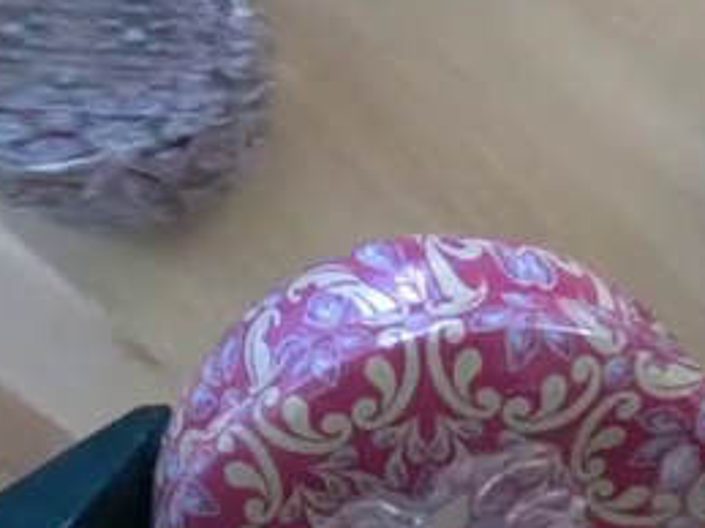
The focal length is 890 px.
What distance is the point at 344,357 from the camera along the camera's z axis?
3.10 inches

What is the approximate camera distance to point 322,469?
0.08m

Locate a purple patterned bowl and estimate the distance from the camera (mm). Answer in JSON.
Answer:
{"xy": [93, 44], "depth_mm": 151}

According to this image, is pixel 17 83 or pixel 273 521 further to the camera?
pixel 17 83

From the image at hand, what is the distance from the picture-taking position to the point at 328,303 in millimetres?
87

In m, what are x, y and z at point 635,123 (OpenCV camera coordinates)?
(0.058, -0.029, 0.180)

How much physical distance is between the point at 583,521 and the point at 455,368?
0.064 feet

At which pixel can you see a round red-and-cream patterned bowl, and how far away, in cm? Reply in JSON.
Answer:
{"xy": [466, 491], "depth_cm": 8.1}

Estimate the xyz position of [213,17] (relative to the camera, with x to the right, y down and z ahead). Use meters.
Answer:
(-0.023, -0.042, 0.151)

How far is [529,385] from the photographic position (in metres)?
0.08

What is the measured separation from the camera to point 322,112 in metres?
0.19

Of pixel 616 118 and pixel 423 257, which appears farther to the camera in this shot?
pixel 616 118

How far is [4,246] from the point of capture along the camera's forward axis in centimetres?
34.6

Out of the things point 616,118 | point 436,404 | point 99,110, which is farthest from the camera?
point 616,118

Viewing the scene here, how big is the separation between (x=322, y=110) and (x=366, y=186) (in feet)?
0.06

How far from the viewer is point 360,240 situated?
183 millimetres

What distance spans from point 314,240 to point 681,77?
8.2cm

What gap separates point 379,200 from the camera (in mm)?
183
